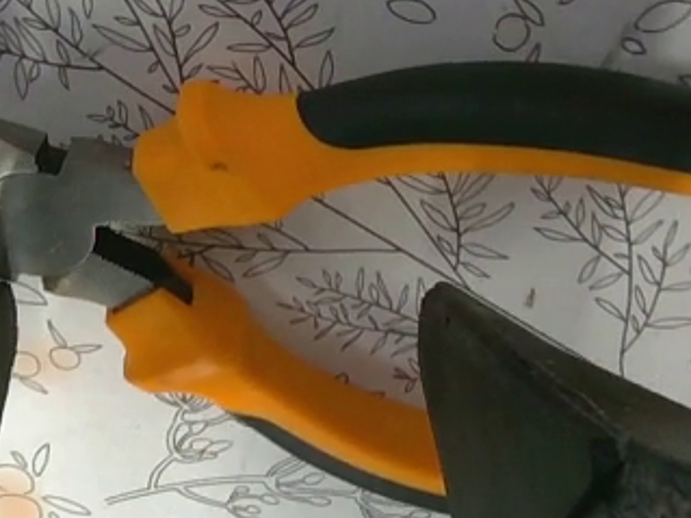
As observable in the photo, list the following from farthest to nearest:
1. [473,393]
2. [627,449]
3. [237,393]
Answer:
[237,393] → [473,393] → [627,449]

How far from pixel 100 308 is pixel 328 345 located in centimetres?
4.5

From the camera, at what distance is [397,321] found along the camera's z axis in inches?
6.58

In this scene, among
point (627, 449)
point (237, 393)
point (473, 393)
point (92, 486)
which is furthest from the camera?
point (92, 486)

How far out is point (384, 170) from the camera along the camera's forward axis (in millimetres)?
129

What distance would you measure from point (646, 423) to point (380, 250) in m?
0.075

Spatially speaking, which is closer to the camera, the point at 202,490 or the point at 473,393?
the point at 473,393

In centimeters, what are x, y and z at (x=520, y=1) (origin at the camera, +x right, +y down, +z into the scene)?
(2.7, -4.1, 13.6)

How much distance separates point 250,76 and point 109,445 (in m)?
0.089

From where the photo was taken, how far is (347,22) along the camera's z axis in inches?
5.34

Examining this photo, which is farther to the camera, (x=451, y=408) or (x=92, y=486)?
(x=92, y=486)

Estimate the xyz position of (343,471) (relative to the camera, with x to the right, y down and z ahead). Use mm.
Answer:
(-1, 40, 164)

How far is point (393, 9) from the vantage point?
135 mm

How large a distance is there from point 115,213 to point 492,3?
0.225 ft

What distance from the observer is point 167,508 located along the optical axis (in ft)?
0.625

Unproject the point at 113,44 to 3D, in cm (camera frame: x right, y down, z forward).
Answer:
(-3.8, -3.5, 13.4)

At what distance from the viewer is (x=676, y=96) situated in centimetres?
13.3

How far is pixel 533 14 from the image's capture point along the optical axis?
137 millimetres

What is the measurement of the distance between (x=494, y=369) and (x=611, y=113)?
44mm

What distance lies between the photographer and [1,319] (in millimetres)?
135

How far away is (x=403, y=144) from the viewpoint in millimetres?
127

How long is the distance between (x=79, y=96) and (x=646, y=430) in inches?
3.92

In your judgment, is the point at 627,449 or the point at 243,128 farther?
the point at 243,128
